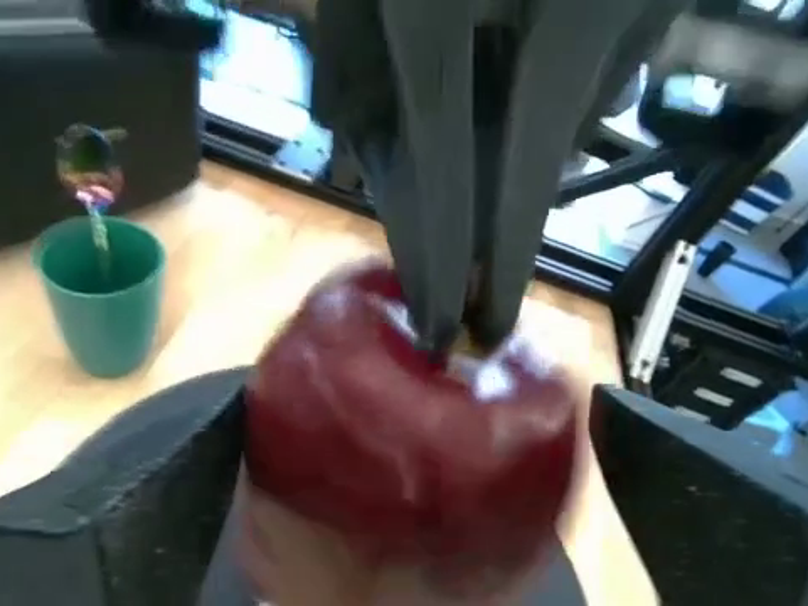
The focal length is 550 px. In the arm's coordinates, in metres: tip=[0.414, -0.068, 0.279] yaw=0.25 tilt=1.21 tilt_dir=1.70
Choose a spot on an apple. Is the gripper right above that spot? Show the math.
Apple: at (409, 413)
Spot straight below the gripper: (415, 403)
Offset right in the picture ≈ -0.007 m
Offset up in the picture ≈ -0.014 m
Picture right, in the arm's axes = (cos(yaw), sin(yaw)) = (cos(0.25), sin(0.25)) = (0.969, 0.247)
Picture up, in the arm's axes = (-sin(yaw), cos(yaw)) = (-0.247, 0.969)
Move = offset right × picture right + offset up × picture up = -0.007 × (0.969, 0.247) + (-0.014) × (-0.247, 0.969) = (-0.003, -0.015) m
Goal = tip + move = (0.414, -0.068) + (-0.003, -0.015) = (0.411, -0.083) m
Length of the move = √((-0.003)² + (-0.015)²) = 0.015 m
Lined up (within 0.02 m)? 0.015 < 0.02, so yes
